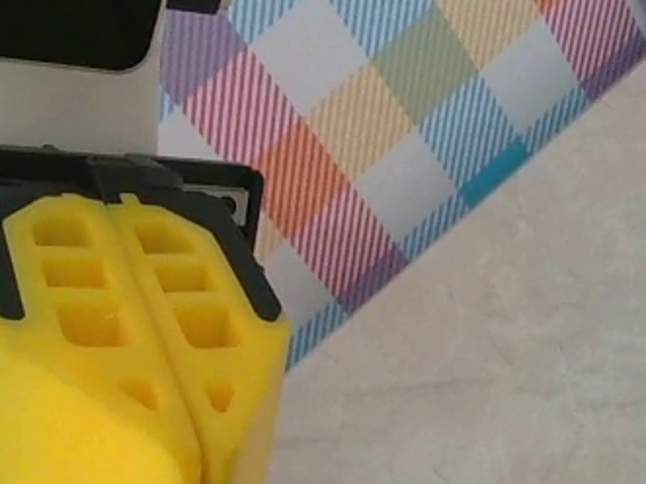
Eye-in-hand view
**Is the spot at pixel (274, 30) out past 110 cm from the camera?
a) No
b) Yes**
a

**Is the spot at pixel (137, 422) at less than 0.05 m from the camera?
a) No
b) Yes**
a

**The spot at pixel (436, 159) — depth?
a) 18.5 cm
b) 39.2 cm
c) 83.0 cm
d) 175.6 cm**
c

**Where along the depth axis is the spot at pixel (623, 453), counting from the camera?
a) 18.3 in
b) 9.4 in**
a

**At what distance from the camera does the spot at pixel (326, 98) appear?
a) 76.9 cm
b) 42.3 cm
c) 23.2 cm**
a

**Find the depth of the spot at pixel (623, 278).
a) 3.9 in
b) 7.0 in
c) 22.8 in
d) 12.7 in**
c

